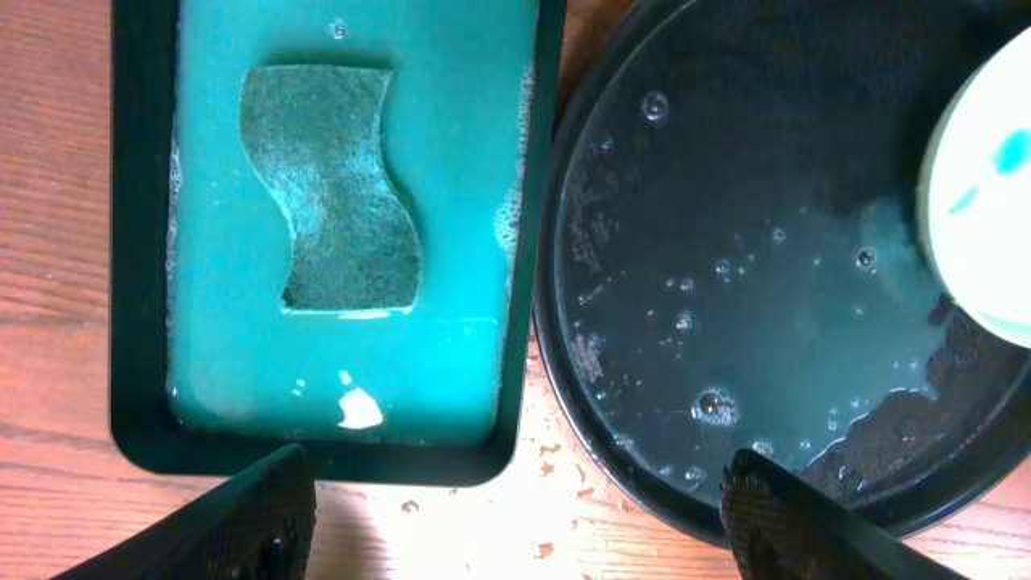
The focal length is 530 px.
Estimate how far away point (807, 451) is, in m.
0.323
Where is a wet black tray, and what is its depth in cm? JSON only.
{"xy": [727, 323], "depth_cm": 30.4}
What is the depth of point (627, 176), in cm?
28.4
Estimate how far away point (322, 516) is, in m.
0.297
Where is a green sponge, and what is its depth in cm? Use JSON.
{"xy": [337, 184], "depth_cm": 25.0}
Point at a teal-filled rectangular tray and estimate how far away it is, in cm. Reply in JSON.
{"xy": [137, 242], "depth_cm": 24.2}
